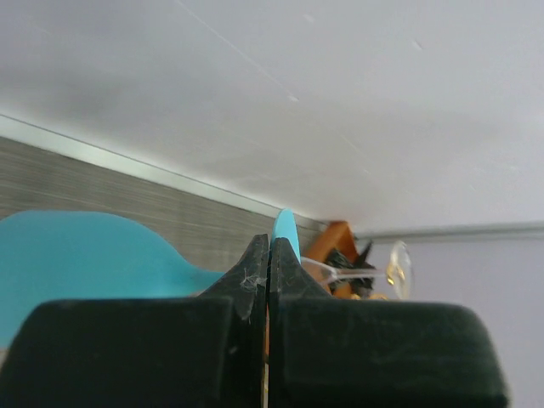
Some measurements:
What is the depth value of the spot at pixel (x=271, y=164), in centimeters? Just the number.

42.9

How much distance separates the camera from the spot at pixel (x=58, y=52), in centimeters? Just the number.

22.5

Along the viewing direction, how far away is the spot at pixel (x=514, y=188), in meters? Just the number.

0.492

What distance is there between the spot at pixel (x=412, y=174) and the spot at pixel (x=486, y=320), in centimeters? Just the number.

52.3

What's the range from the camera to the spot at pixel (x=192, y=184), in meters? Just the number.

0.485

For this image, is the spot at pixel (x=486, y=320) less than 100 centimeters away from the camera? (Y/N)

Y

